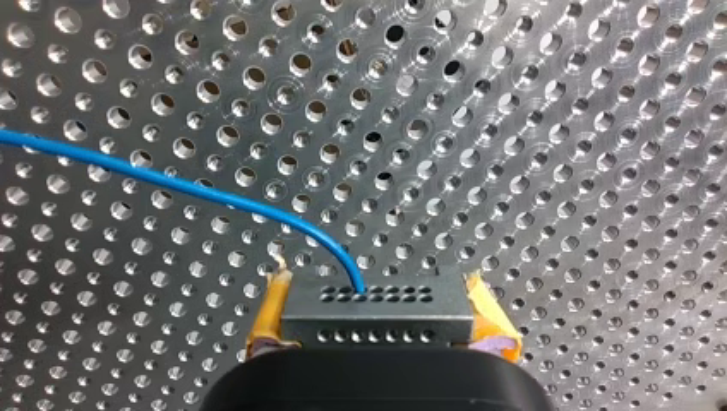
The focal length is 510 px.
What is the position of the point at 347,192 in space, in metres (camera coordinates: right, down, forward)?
(-0.009, -0.013, 0.243)

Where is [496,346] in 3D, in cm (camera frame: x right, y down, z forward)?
(2.9, 2.8, 11.4)

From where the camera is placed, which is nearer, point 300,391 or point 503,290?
point 300,391

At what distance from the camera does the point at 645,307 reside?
283mm

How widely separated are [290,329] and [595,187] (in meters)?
0.19

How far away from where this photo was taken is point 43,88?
212 millimetres

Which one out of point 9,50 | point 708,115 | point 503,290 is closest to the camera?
point 9,50

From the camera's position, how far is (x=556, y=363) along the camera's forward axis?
0.30 m

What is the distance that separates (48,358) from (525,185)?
0.869 feet

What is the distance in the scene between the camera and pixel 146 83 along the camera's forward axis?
0.21m

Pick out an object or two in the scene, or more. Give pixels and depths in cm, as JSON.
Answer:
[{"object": "perforated metal table", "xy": [534, 129], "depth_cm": 23.0}]

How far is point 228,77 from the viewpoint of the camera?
8.36 inches

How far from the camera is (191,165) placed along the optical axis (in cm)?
23.0

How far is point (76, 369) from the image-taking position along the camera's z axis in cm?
28.3

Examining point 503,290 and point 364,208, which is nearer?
point 364,208

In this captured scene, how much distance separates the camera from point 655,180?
245 mm

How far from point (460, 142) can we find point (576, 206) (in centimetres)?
6.8
